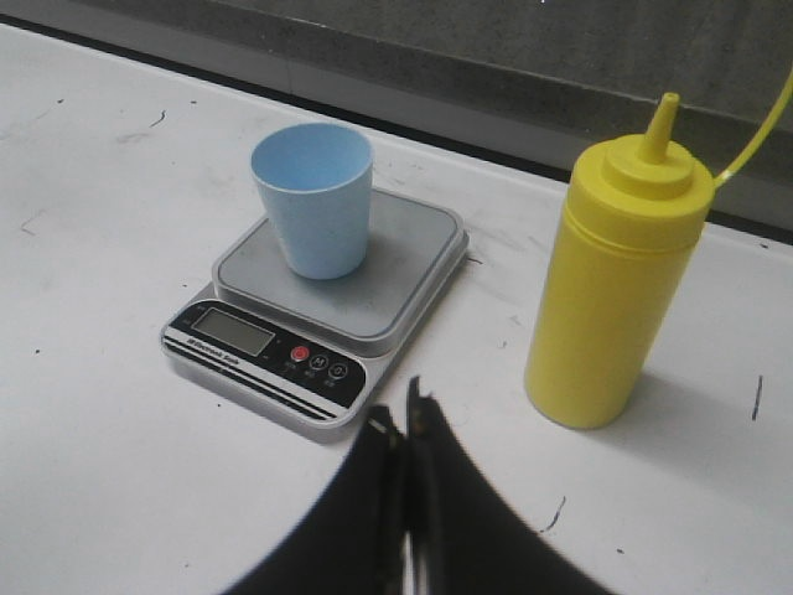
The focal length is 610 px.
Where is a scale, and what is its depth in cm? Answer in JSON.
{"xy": [290, 346], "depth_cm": 38.9}
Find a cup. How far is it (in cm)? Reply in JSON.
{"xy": [312, 167], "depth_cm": 39.7}
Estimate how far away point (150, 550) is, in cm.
32.3
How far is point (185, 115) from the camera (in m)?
0.65
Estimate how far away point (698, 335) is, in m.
0.42
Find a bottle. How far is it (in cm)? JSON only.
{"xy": [639, 195], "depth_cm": 25.9}
